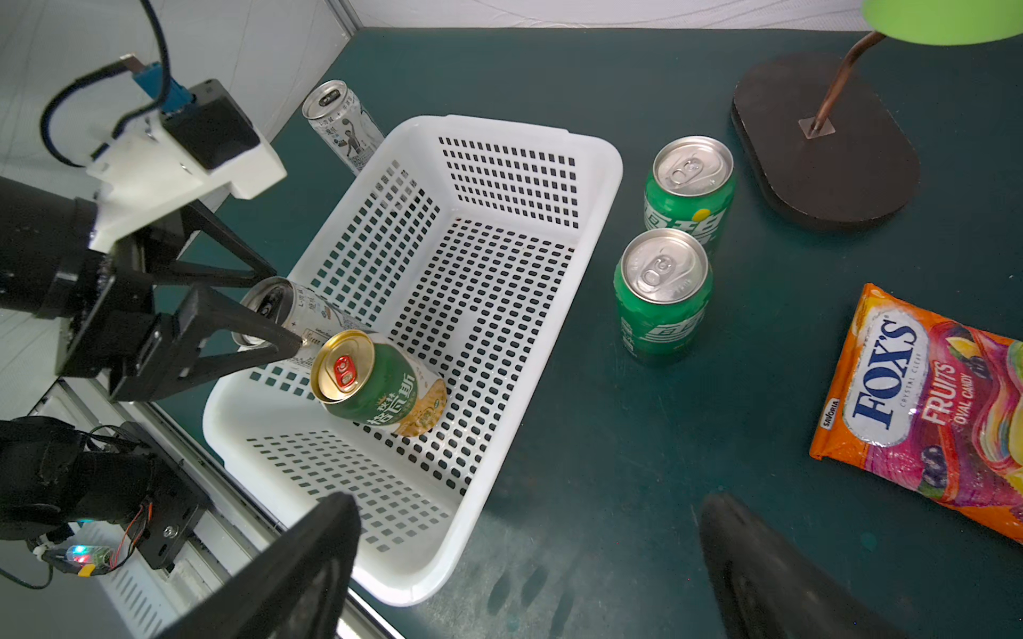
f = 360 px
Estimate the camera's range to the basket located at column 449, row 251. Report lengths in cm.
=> The basket located at column 449, row 251 lies at roughly 44.5 cm from the camera.
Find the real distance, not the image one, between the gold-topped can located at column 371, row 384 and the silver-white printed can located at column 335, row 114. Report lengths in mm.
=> Between the gold-topped can located at column 371, row 384 and the silver-white printed can located at column 335, row 114, the distance is 293 mm.
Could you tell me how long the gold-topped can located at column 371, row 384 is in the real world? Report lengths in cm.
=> The longest visible dimension of the gold-topped can located at column 371, row 384 is 12.1 cm.
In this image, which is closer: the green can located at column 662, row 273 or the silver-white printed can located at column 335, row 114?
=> Between the green can located at column 662, row 273 and the silver-white printed can located at column 335, row 114, the one closer to the camera is the green can.
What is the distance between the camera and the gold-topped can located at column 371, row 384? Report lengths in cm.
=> The gold-topped can located at column 371, row 384 appears at a camera distance of 26.4 cm.
